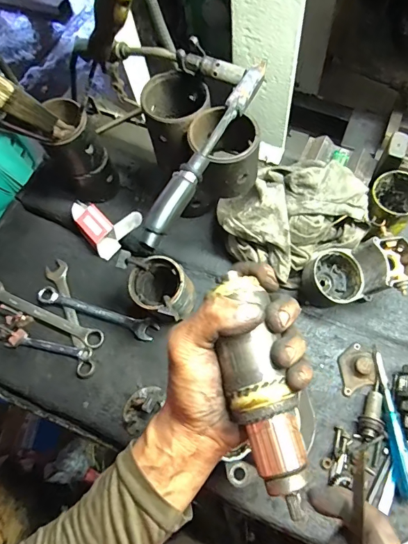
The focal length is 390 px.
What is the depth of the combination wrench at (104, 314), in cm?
61.9
